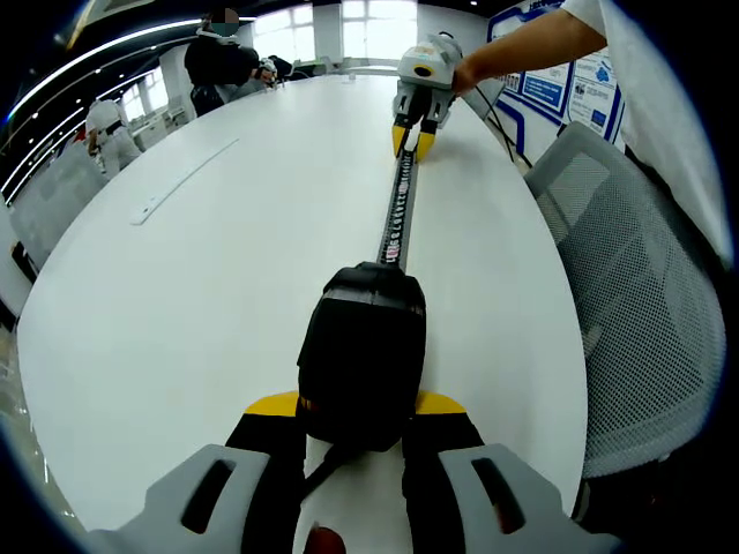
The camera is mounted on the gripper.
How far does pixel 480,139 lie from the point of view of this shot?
43.0cm.
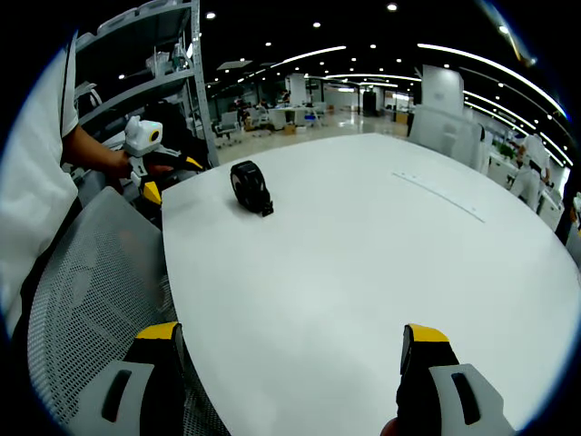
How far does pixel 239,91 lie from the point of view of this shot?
468.2cm.
